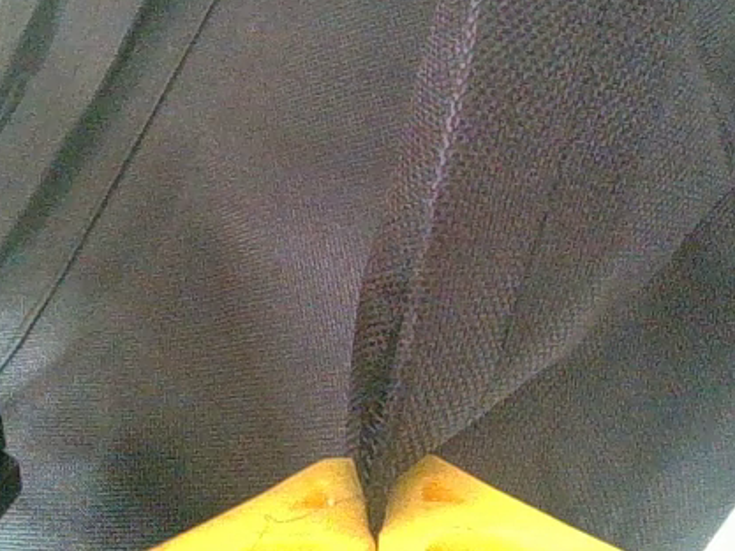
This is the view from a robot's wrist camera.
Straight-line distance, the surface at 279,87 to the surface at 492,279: twenty centimetres.
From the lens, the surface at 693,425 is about nineteen centimetres away.
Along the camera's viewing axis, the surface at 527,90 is nine centimetres out.
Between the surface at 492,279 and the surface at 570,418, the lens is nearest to the surface at 492,279.
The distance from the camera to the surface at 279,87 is twenty-seven centimetres.
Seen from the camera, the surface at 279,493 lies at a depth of eight centimetres.
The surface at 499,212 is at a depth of nine centimetres.
